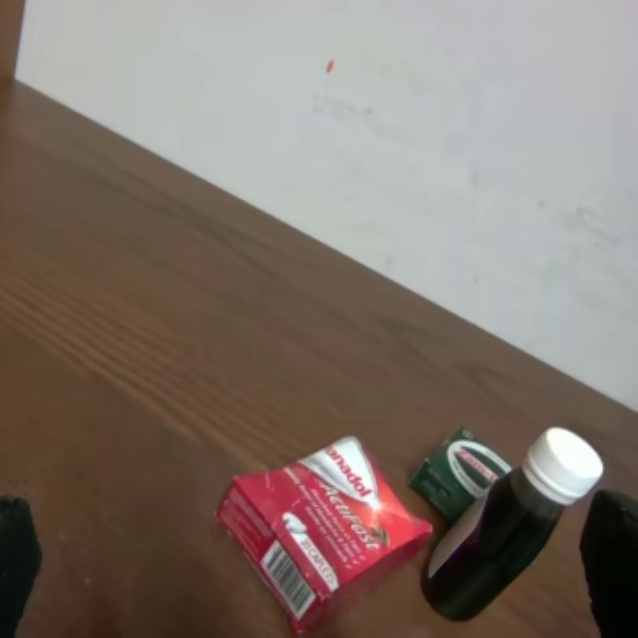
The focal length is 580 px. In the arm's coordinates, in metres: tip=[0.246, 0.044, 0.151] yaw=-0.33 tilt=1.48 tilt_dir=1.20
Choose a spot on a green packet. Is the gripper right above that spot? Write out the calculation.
Green packet: at (461, 468)
Where the gripper would land: below the image
Offset right in the image ≈ 0.171 m
Offset up in the image ≈ 0.196 m
Image right, in the arm's axes = (cos(yaw), sin(yaw)) = (cos(-0.33), sin(-0.33)) = (0.946, -0.324)
Image up, in the arm's axes = (-sin(yaw), cos(yaw)) = (0.324, 0.946)
Move = offset right · image right + offset up · image up = 0.171 · (0.946, -0.324) + 0.196 · (0.324, 0.946) = (0.225, 0.130) m
New position = tip + move = (0.246, 0.044) + (0.225, 0.130) = (0.471, 0.174) m
Length of the move = √(0.225² + 0.130²) = 0.260 m
Lined up (within 0.02 m)? 0.260 ≥ 0.02, so no
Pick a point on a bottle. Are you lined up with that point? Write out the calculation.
Bottle: at (504, 539)
Where the gripper would land: below the image
Offset right in the image ≈ 0.151 m
Offset up in the image ≈ 0.113 m
Image right, in the arm's axes = (cos(yaw), sin(yaw)) = (cos(-0.33), sin(-0.33)) = (0.946, -0.324)
Image up, in the arm's axes = (-sin(yaw), cos(yaw)) = (0.324, 0.946)
Move = offset right · image right + offset up · image up = 0.151 · (0.946, -0.324) + 0.113 · (0.324, 0.946) = (0.179, 0.058) m
New position = tip + move = (0.246, 0.044) + (0.179, 0.058) = (0.425, 0.102) m
Length of the move = √(0.179² + 0.058²) = 0.188 m
Lined up (within 0.02 m)? 0.188 ≥ 0.02, so no
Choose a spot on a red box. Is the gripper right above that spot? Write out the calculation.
Red box: at (328, 521)
Where the gripper would land: below the image
Offset right in the image ≈ 0.072 m
Offset up in the image ≈ 0.118 m
Image right, in the arm's axes = (cos(yaw), sin(yaw)) = (cos(-0.33), sin(-0.33)) = (0.946, -0.324)
Image up, in the arm's axes = (-sin(yaw), cos(yaw)) = (0.324, 0.946)
Move = offset right · image right + offset up · image up = 0.072 · (0.946, -0.324) + 0.118 · (0.324, 0.946) = (0.106, 0.088) m
New position = tip + move = (0.246, 0.044) + (0.106, 0.088) = (0.352, 0.132) m
Length of the move = √(0.106² + 0.088²) = 0.138 m
Lined up (within 0.02 m)? 0.138 ≥ 0.02, so no
